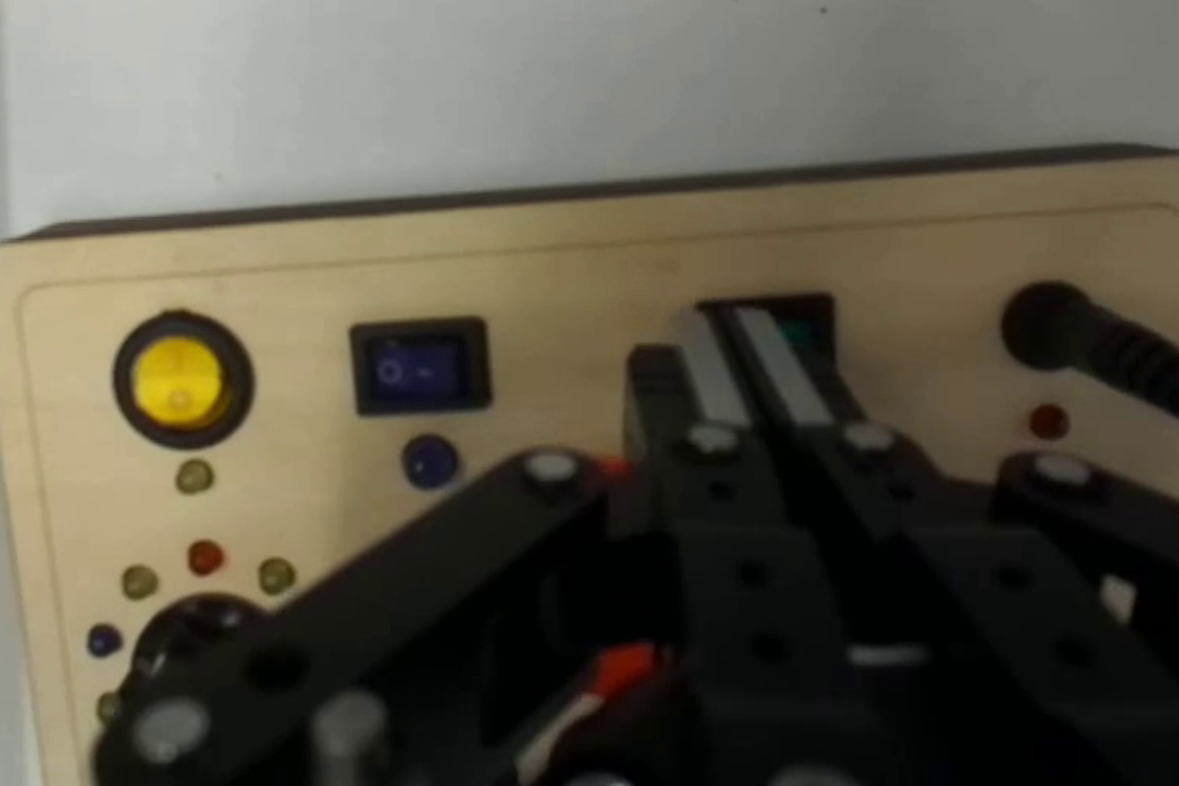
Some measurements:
**Of the yellow round button at (177, 385) and the blue rocker switch at (420, 371), how many sit further left in the photo than the blue rocker switch at (420, 371): one or none?**
one

**Which way in the image should the yellow round button at (177, 385) be dragged so it ends up nearer the blue rocker switch at (420, 371), right or left?**
right

